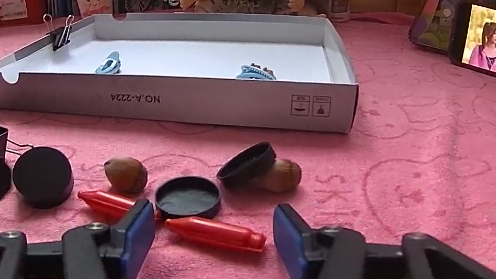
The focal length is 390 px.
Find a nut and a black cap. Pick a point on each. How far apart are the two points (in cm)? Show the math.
Nut: at (127, 175), depth ≈ 19.9 cm
Black cap: at (188, 199), depth ≈ 19.7 cm
Difference in the image plane ≈ 3.4 cm
Depth difference = 19.9 − 19.7 = 0.2 cm
Distance = √(difference in the image plane² + depth difference²) = √(3.4² + 0.2²) = 3.4 cm
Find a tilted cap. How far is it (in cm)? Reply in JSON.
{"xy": [248, 167], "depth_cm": 19.6}
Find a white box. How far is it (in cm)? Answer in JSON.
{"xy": [166, 102], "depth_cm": 26.9}
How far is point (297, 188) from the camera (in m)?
0.207
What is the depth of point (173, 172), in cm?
22.5
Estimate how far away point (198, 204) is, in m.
0.192
